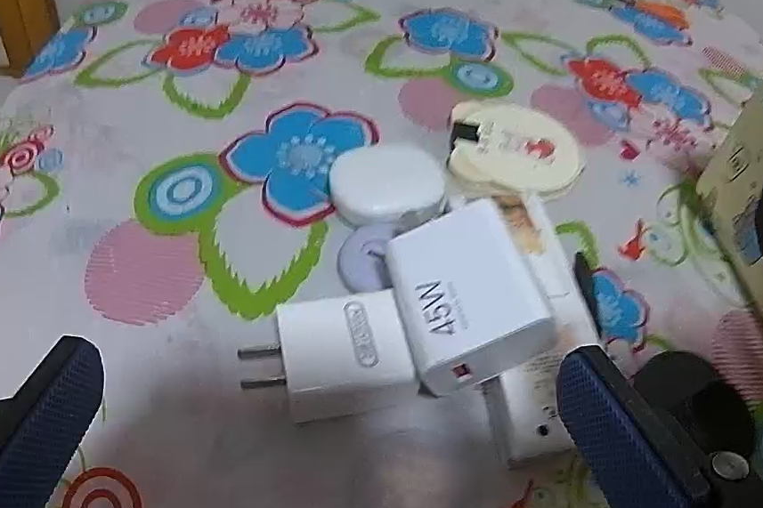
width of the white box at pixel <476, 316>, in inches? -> 1.8 in
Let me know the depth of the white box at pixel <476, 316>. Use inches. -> 6.6 in
